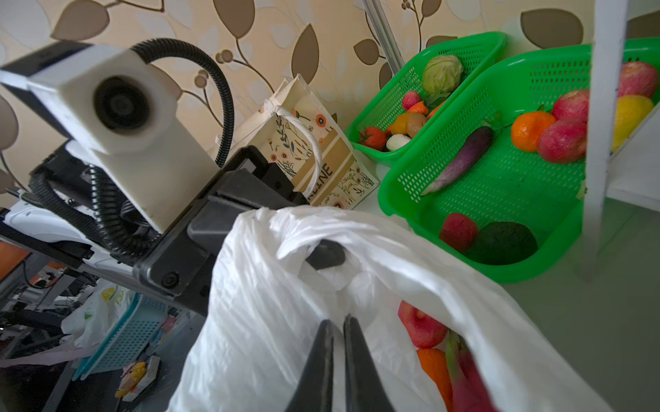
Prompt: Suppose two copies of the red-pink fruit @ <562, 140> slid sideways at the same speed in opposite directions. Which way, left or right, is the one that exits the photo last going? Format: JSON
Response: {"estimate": "left"}

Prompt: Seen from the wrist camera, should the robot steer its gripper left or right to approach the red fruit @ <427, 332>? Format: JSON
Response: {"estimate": "right"}

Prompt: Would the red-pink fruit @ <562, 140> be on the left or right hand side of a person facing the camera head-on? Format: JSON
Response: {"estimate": "left"}

